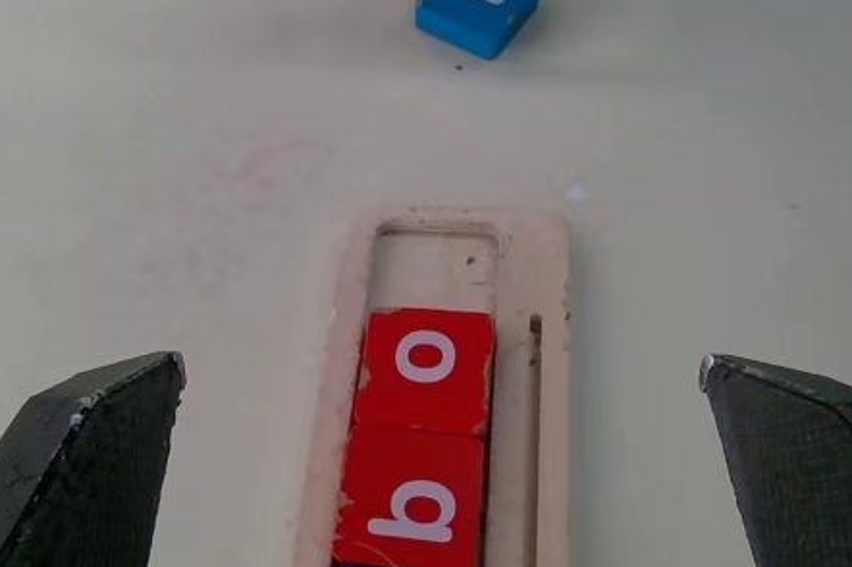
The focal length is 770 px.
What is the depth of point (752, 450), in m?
0.089
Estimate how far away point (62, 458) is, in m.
0.070
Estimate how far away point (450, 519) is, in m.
0.163
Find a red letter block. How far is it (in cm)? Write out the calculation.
Position in the image: (425, 377)
Edge pixels: (363, 363), (488, 375)
Size in the image = √((488 - 363)² + (375 - 363)²) = 126 px
Real size ≈ 2.9 cm
Depth = focal length · real size / size in the image = 770 · 2.9 / 126 = 17.7 cm
